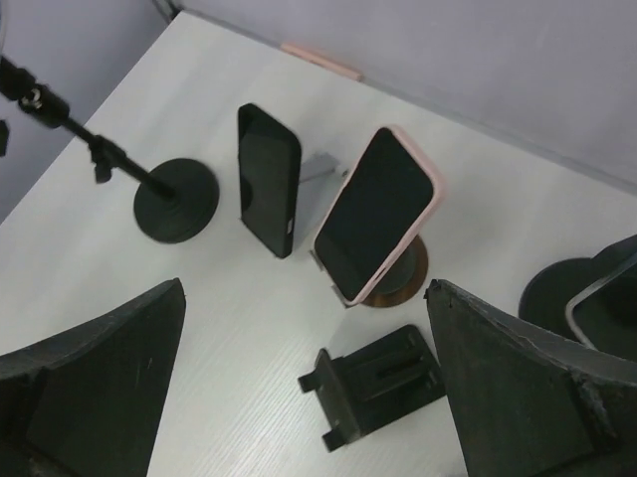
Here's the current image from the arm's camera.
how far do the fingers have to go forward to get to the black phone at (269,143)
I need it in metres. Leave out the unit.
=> 0.208
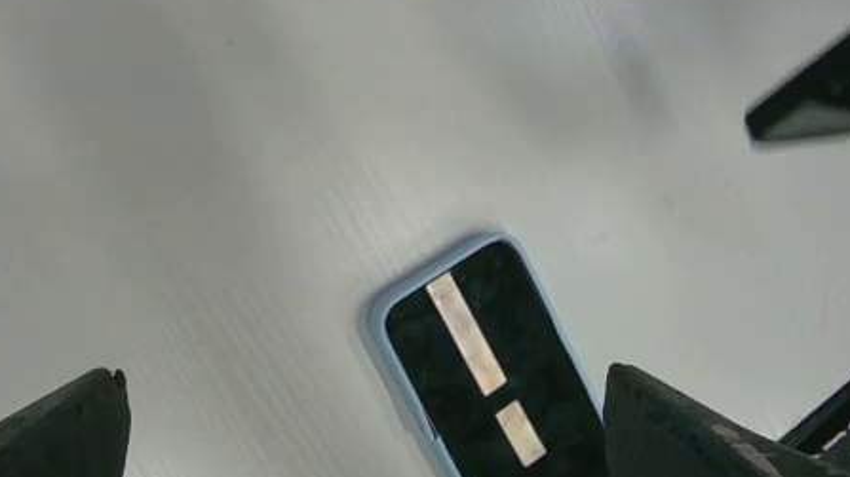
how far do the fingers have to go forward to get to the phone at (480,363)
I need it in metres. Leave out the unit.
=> 0.113
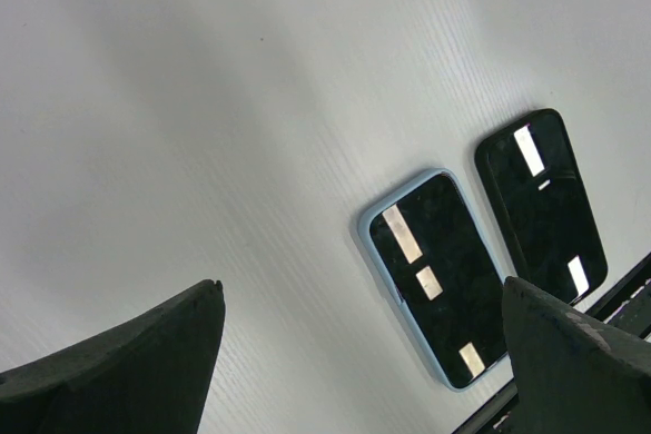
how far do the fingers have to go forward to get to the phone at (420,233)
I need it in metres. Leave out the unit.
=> 0.114
